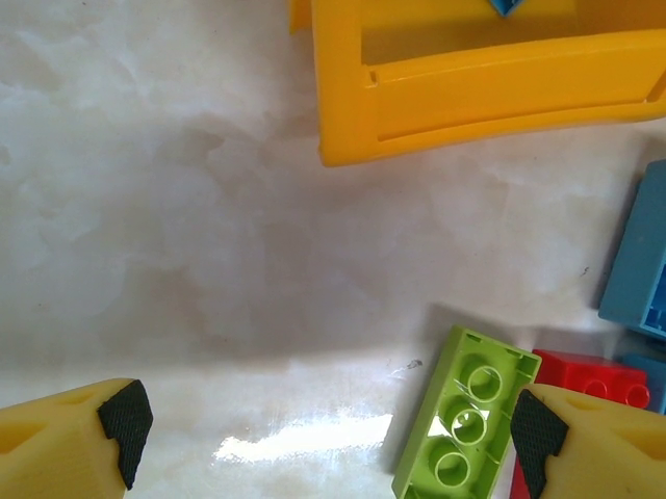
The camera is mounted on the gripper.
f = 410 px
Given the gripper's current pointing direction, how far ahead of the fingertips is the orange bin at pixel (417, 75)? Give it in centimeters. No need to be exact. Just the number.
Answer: 4
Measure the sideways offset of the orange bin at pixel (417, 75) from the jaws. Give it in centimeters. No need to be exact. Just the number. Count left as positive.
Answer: -2
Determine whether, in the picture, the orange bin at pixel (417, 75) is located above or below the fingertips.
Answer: above
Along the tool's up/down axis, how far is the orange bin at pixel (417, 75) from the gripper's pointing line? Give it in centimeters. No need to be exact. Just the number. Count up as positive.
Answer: 7
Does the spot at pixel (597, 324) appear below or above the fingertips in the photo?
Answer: above
